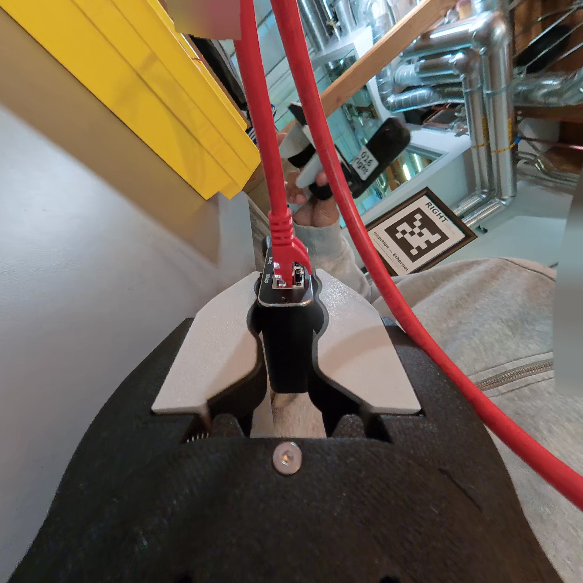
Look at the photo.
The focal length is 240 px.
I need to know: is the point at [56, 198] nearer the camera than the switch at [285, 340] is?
No.
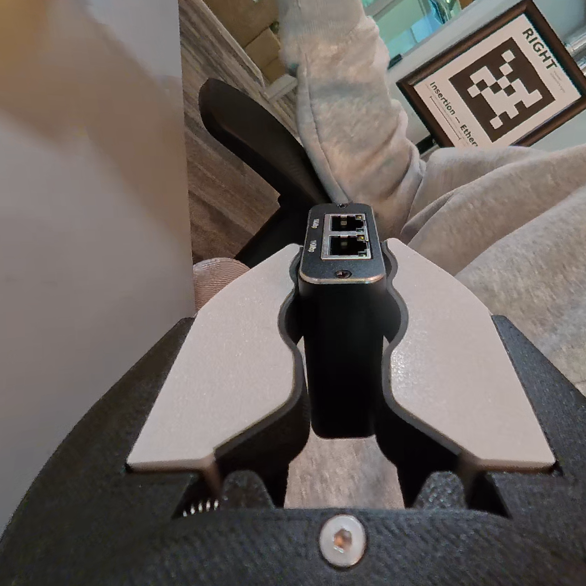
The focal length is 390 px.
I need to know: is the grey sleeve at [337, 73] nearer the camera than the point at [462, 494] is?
No.
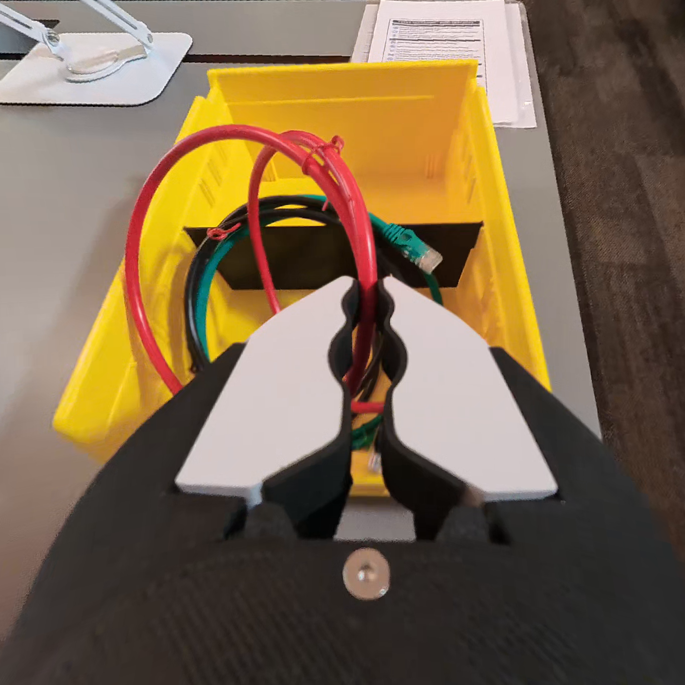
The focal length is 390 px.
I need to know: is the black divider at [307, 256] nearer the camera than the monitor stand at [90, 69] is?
Yes.
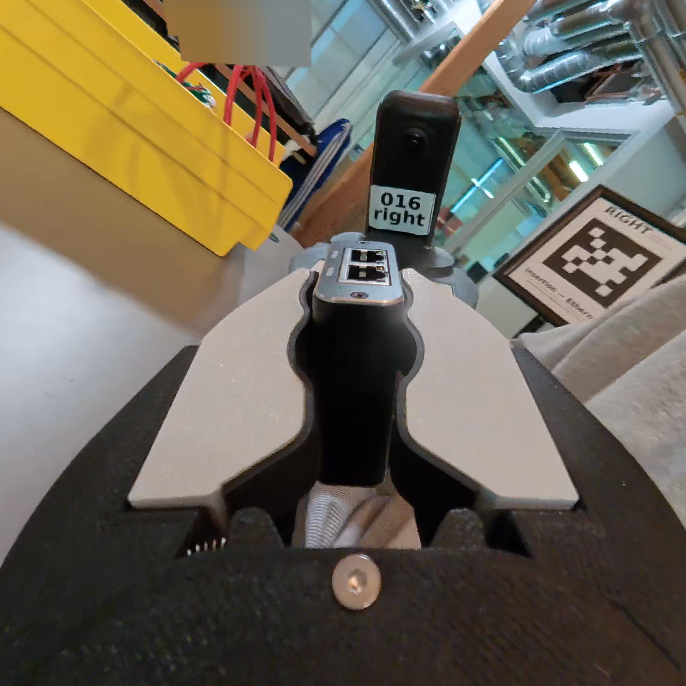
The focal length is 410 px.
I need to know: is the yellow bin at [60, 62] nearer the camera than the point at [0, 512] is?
No.
